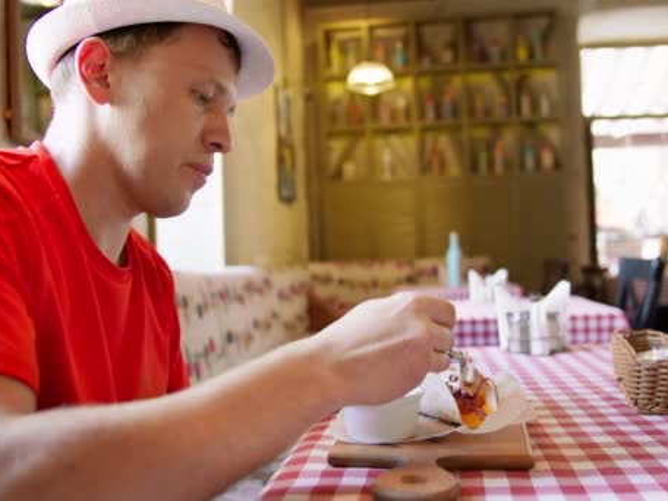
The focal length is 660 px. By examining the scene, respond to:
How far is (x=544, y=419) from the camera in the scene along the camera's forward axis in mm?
999

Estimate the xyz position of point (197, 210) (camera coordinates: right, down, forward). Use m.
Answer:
(-0.74, -0.22, 3.62)

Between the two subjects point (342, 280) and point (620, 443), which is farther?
point (342, 280)

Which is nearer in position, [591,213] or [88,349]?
[88,349]

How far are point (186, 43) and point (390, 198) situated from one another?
5654 millimetres

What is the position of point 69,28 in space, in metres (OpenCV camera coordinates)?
(-0.39, -0.33, 1.00)

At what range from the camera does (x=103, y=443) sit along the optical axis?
0.55 meters

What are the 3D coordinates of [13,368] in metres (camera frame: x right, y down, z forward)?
(-0.29, 0.11, 0.62)

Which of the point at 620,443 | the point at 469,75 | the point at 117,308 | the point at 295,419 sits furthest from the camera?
the point at 469,75

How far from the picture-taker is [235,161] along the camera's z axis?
394 centimetres

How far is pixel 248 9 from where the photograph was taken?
4.35 metres

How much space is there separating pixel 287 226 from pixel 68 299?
4.75 m

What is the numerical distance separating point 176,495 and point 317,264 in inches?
208

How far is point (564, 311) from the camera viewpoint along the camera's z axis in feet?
5.64

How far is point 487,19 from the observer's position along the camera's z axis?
6392mm

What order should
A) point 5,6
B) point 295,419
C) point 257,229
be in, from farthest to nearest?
1. point 257,229
2. point 5,6
3. point 295,419

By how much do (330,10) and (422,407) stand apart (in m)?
6.32

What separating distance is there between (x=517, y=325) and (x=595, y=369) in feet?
1.05

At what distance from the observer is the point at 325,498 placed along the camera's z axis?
71 centimetres

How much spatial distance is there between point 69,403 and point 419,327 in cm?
45

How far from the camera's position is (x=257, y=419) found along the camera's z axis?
0.62 m

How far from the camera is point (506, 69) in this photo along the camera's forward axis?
20.8 ft

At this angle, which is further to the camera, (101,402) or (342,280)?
(342,280)
